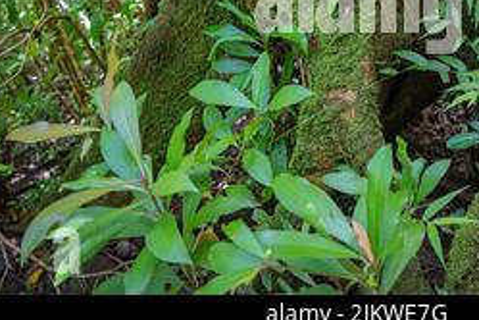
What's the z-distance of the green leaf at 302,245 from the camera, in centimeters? 124.1 cm
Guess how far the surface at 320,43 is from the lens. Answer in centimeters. 186.2 cm
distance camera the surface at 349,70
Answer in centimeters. 181.8 cm
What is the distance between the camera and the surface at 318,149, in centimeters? 170.6 cm
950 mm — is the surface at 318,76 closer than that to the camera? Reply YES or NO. NO
